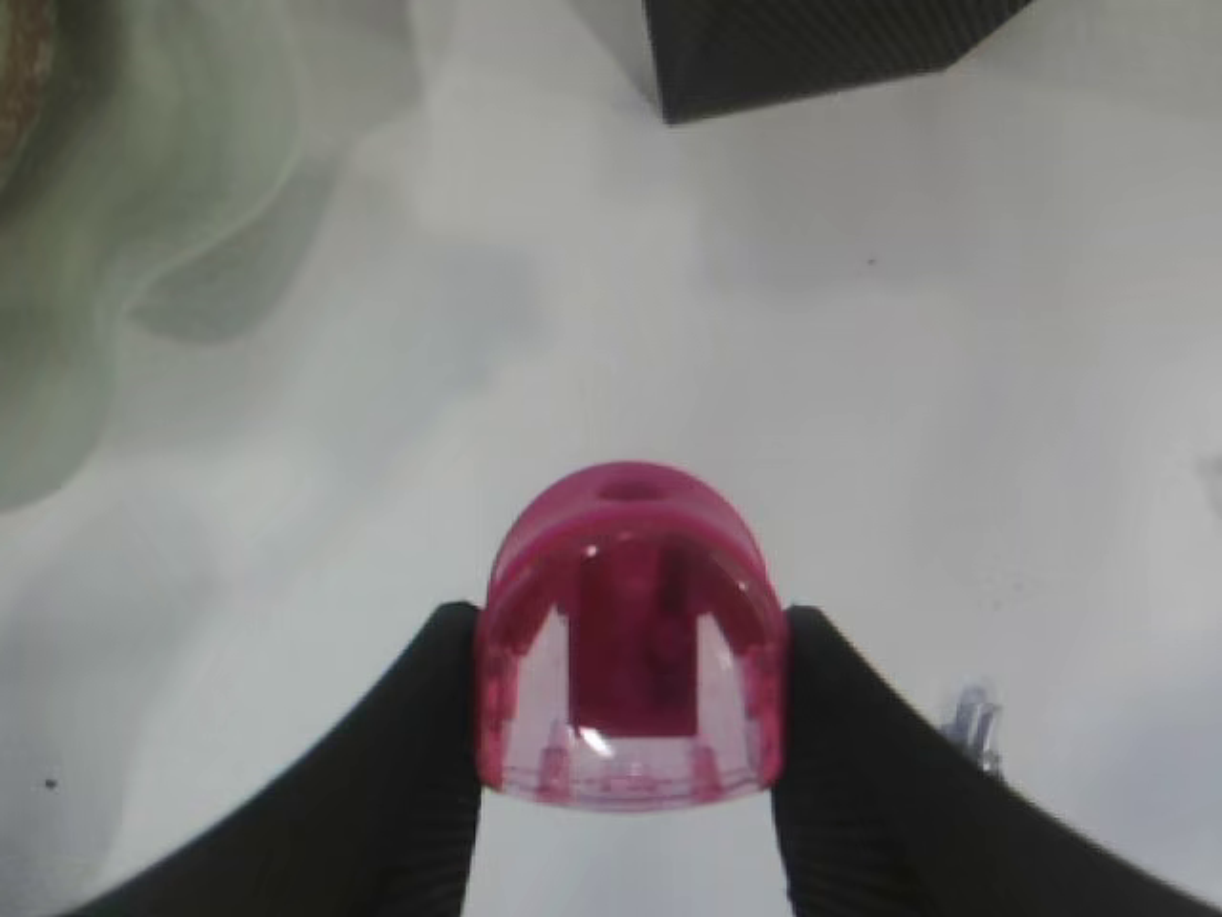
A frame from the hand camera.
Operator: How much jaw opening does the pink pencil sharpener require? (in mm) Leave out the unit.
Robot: 34
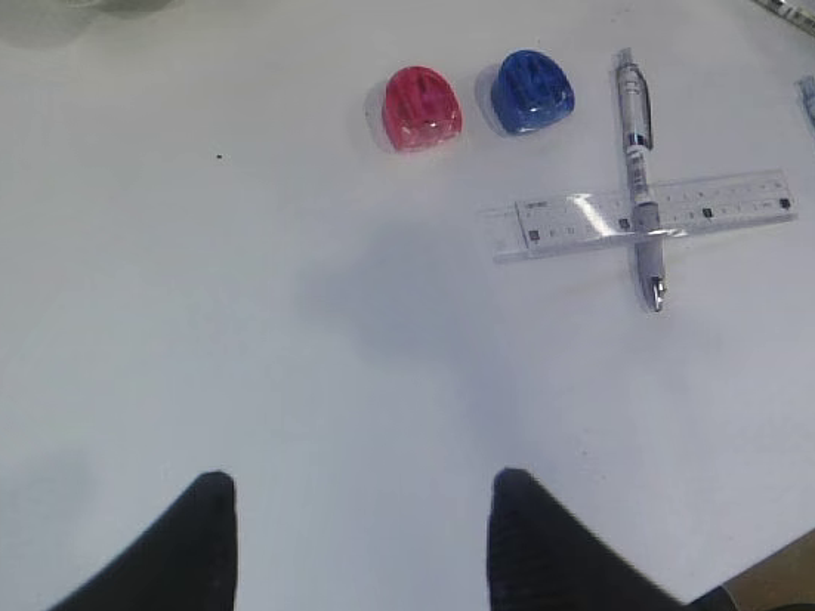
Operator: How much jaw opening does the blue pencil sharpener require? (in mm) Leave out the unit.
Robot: 39
